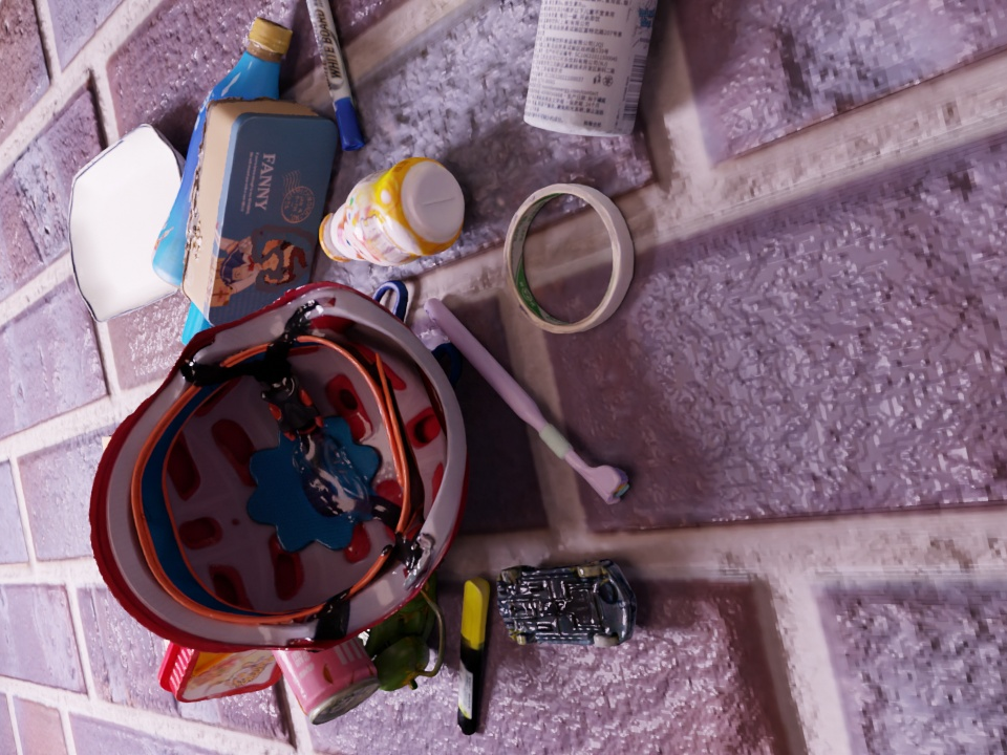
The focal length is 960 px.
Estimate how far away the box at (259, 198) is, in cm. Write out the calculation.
Edge pixels: (265, 99), (223, 324)
Real size ≈ 17.3 cm
Apparent size = sqrt((265 - 223)^2 + (324 - 99)^2) = 229 px
Depth = focal length * real size / apparent size = 960 * 17.3 / 229 = 72.5 cm
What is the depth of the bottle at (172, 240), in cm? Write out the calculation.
Edge pixels: (279, 24), (153, 270)
Real size ≈ 21.9 cm
Apparent size = sqrt((279 - 153)^2 + (270 - 24)^2) = 276 px
Depth = focal length * real size / apparent size = 960 * 21.9 / 276 = 76.2 cm
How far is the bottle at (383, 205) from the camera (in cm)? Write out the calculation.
Edge pixels: (322, 250), (462, 190)
Real size ≈ 10.1 cm
Apparent size = sqrt((462 - 322)^2 + (250 - 190)^2) = 152 px
Depth = focal length * real size / apparent size = 960 * 10.1 / 152 = 63.8 cm
